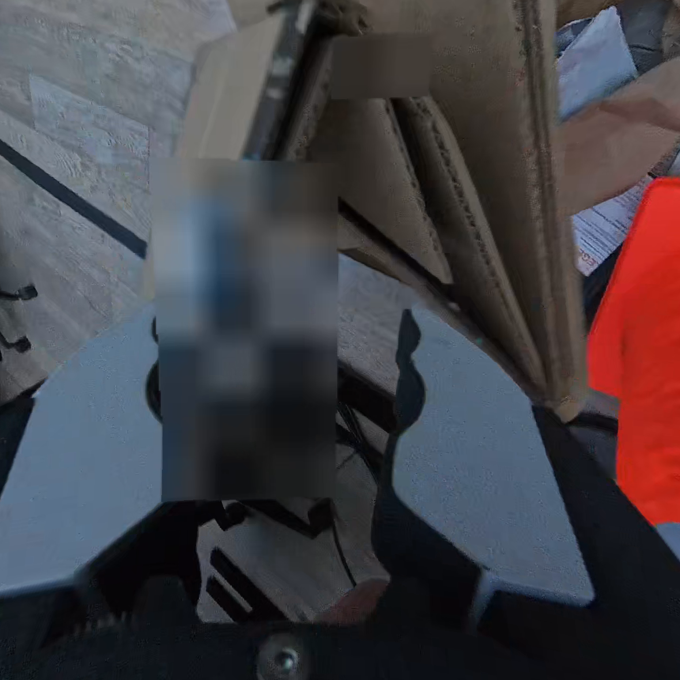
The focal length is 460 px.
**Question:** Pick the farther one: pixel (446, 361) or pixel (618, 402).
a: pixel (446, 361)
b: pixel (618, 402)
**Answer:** b

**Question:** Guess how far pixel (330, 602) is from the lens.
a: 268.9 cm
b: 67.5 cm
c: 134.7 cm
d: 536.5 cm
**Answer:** c

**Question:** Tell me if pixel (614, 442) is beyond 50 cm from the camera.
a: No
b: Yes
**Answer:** b

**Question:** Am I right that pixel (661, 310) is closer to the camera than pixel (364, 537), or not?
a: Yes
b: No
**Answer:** a

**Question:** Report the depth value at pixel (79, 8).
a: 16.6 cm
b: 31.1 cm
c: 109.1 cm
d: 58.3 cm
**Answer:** c

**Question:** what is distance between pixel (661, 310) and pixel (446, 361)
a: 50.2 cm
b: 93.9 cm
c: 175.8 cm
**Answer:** a

